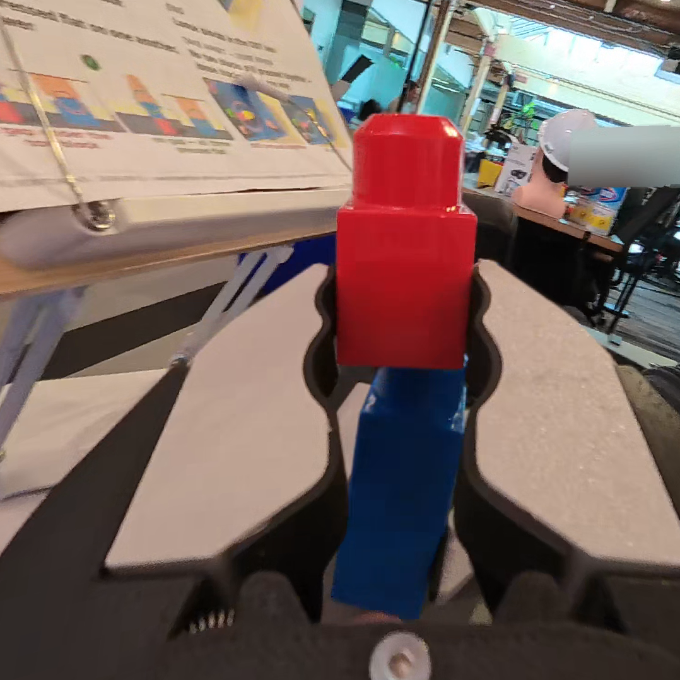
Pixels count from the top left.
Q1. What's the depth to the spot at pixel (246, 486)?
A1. 7.4 centimeters

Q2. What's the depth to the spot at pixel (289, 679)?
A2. 5.1 centimeters

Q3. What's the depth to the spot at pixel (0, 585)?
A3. 6.7 centimeters

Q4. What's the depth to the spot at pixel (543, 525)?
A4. 6.4 centimeters

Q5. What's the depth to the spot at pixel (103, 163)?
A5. 17.1 centimeters

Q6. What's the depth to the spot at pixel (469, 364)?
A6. 10.4 centimeters

